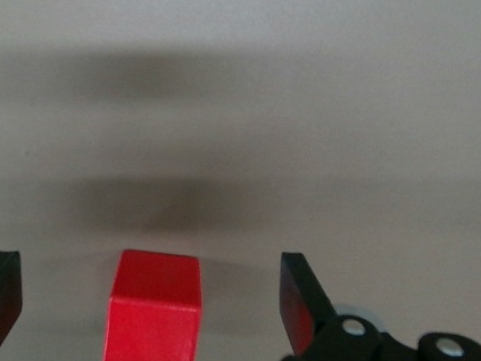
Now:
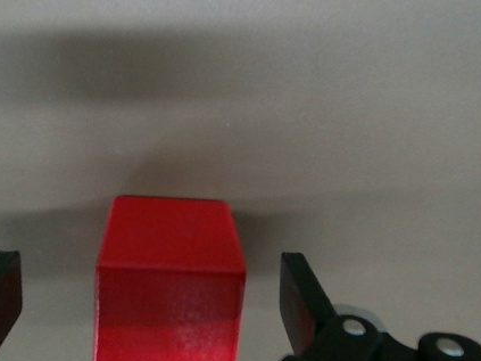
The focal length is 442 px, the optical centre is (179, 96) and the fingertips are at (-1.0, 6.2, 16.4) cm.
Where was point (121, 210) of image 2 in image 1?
[127, 260]
